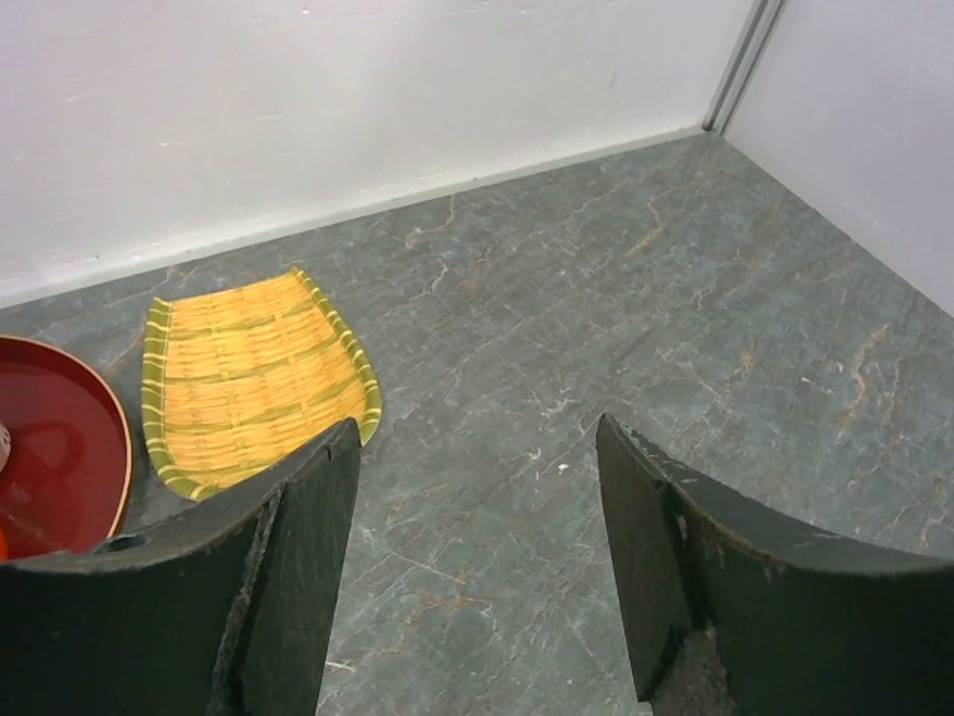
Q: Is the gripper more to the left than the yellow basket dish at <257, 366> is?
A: nope
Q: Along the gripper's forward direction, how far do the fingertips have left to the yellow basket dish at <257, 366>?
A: 22.8 centimeters
